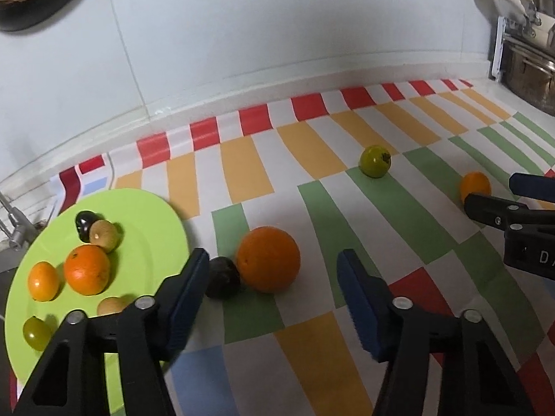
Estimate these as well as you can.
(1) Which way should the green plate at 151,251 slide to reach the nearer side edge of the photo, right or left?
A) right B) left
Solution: B)
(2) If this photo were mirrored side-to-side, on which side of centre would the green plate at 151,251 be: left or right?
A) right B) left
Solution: A)
